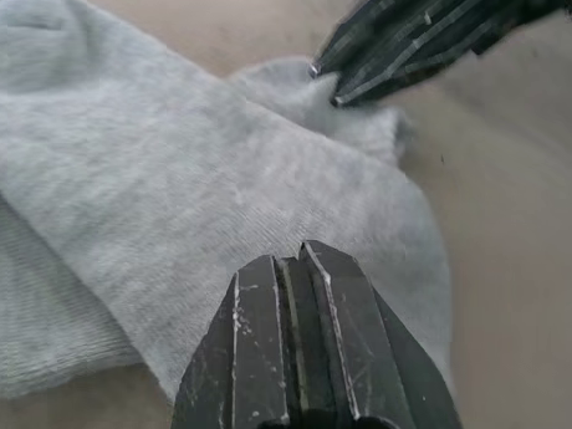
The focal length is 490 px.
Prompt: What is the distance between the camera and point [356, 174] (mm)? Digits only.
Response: 133

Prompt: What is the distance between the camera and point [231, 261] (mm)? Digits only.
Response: 107

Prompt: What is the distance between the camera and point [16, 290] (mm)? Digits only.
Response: 103

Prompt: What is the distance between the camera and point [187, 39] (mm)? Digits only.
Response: 200

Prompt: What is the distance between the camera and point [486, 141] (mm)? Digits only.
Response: 208

